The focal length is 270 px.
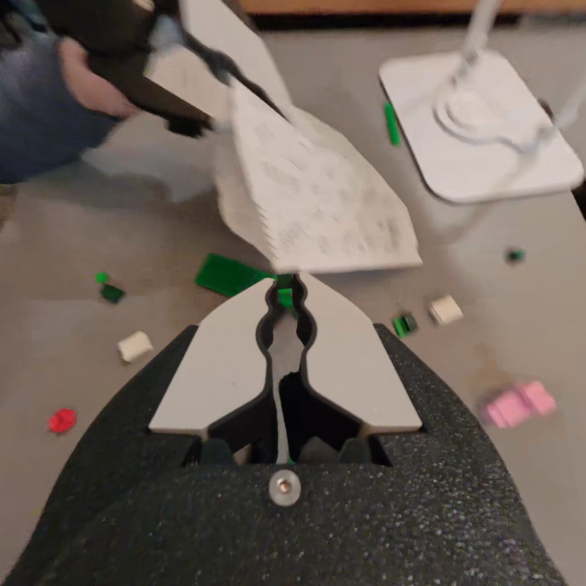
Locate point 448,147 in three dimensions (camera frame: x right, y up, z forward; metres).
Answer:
(0.171, 0.160, 0.308)

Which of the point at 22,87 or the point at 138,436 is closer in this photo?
the point at 138,436

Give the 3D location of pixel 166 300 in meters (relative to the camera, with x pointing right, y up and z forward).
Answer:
(-0.114, -0.007, 0.242)

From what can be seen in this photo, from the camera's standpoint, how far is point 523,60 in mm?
371

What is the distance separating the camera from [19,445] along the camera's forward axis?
0.643 ft

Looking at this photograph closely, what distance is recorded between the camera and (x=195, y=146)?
12.39 inches

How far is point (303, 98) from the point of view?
0.346m

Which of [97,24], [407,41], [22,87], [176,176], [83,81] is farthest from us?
[407,41]

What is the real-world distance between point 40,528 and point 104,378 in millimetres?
202

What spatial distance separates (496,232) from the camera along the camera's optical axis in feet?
0.885

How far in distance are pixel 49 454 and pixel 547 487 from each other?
1.171ft

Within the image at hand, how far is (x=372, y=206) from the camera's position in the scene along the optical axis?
222 mm

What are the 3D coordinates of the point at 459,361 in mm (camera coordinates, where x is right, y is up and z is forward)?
(136, -57, 222)

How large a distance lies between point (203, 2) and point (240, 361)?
8.24 inches

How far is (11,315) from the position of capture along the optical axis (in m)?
0.236

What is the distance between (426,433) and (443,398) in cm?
1.2

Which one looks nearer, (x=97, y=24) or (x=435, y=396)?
(x=435, y=396)

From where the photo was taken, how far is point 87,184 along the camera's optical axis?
293mm

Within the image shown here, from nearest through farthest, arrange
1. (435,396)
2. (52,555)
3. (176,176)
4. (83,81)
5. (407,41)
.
(52,555)
(435,396)
(83,81)
(176,176)
(407,41)

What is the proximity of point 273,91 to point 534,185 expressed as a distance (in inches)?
11.08

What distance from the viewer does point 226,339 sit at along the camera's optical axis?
0.088 meters

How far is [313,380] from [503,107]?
424 mm

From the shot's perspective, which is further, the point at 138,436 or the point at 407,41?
the point at 407,41
